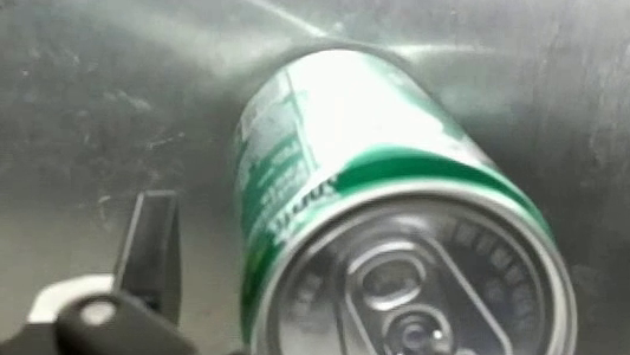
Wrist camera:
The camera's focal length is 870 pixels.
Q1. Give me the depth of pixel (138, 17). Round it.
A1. 22 cm

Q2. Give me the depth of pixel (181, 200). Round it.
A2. 24 cm

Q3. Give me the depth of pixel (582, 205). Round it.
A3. 26 cm

